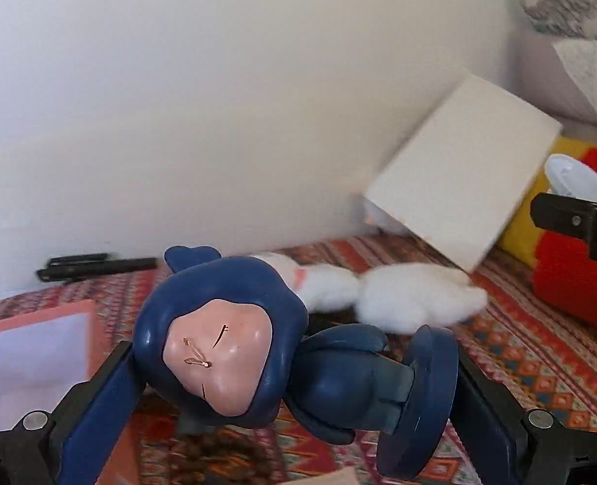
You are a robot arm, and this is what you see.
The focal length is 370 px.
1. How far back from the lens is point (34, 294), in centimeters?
64.7 cm
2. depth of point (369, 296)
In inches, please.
20.4 in
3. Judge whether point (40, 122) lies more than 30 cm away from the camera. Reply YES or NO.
YES
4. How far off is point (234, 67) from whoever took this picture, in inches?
26.7 in
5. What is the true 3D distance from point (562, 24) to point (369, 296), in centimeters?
88.8 cm
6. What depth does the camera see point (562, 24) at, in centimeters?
63.9 cm
